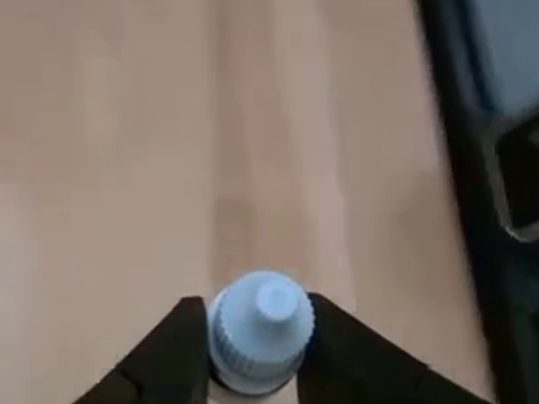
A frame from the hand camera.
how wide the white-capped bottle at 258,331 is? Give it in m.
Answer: About 0.016 meters
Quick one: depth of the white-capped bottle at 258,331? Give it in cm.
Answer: About 8.6 centimeters
